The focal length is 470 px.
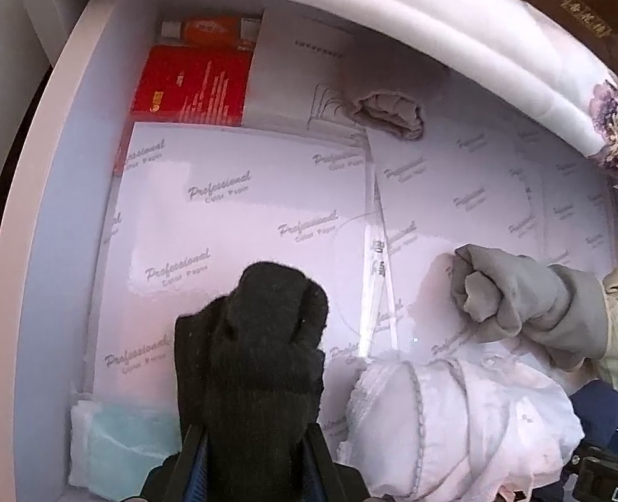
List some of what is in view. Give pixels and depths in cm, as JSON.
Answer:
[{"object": "grey roll", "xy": [511, 297], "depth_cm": 22.1}, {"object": "white cloth roll", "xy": [455, 433], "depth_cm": 18.0}, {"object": "red box", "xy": [194, 85], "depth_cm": 28.0}, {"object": "open drawer", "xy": [57, 247], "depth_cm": 17.5}, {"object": "pale blue packet", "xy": [113, 446], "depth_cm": 18.8}]

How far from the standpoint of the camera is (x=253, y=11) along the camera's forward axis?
0.293 metres

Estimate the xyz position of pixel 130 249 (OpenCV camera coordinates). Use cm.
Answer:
(-10.4, -0.3, 24.1)

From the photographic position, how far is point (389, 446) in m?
0.183

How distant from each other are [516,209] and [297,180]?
0.558 feet

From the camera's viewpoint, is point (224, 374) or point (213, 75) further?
point (213, 75)

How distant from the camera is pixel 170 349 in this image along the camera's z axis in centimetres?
23.1

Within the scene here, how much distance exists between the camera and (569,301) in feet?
0.835

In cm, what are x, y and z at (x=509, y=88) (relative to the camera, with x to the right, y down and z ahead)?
(9.3, -7.8, 17.5)

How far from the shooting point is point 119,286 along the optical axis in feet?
0.768

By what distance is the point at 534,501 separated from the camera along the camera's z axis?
0.213 m

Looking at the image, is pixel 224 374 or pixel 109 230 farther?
pixel 109 230

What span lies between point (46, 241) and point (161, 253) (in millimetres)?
86

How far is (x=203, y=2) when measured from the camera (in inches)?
11.07

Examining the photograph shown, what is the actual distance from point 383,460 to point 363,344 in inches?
3.22

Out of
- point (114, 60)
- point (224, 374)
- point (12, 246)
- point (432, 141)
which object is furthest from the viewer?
point (432, 141)

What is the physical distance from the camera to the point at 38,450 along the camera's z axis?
154 millimetres

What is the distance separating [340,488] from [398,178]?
0.237 meters
